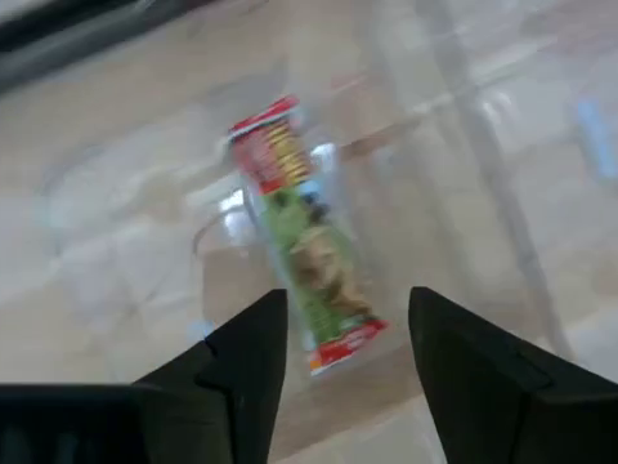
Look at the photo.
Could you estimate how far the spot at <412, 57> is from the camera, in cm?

21.5 cm

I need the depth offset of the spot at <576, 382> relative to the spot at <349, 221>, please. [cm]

-15.4 cm

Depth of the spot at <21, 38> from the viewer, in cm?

18.8 cm

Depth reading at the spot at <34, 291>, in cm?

20.7 cm

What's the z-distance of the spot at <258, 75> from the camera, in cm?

21.1 cm

